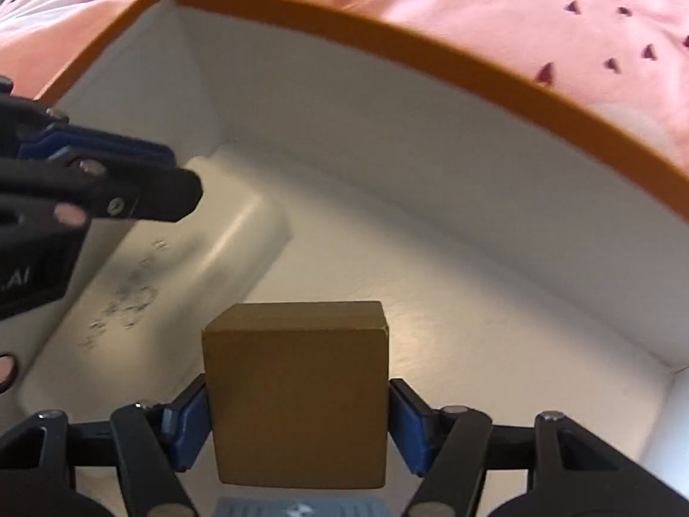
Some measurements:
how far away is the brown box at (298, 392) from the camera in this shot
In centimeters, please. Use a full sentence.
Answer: Along the camera's viewing axis, the brown box at (298, 392) is 12.0 cm out.
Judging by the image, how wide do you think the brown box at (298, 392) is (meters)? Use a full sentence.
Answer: The estimated width of the brown box at (298, 392) is 0.051 m.
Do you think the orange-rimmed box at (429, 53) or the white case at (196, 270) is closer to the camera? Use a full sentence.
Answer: In this photo, of the orange-rimmed box at (429, 53) and the white case at (196, 270), the one closer to the camera is the orange-rimmed box.
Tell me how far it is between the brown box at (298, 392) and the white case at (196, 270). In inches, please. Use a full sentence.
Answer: The distance of the brown box at (298, 392) from the white case at (196, 270) is about 4.1 in.
